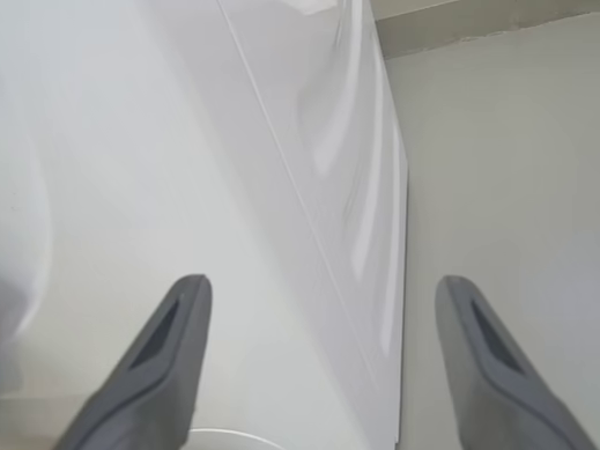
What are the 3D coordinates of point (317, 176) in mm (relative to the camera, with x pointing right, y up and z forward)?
(10, 28, 321)

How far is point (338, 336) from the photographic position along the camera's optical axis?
32.6 cm

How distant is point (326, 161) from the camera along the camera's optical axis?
0.339 meters

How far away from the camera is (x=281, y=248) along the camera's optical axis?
25.9cm

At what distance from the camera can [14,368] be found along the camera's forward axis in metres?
0.353

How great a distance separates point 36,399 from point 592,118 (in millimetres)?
611

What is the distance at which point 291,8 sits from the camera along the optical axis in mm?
304

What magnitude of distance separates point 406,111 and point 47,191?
591 millimetres

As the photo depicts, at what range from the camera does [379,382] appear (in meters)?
0.410

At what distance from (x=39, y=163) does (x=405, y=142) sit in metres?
0.543

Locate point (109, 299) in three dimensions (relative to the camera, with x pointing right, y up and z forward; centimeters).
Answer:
(-9.5, -3.6, 28.6)

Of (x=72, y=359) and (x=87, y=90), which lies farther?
(x=72, y=359)

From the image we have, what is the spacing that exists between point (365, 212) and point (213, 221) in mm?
215

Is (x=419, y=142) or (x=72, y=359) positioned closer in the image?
(x=72, y=359)

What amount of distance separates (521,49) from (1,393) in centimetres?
73.3

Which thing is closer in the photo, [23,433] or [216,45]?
[216,45]

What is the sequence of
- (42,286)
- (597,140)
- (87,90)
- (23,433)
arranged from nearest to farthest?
(87,90) → (42,286) → (23,433) → (597,140)

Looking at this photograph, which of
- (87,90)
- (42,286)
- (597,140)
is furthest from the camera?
(597,140)

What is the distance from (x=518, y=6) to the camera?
0.778m

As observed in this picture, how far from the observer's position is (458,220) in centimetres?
59.6

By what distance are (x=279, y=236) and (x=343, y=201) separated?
0.124 m

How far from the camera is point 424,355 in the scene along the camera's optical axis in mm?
501

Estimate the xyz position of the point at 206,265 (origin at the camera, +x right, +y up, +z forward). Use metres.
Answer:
(-0.041, -0.018, 0.255)
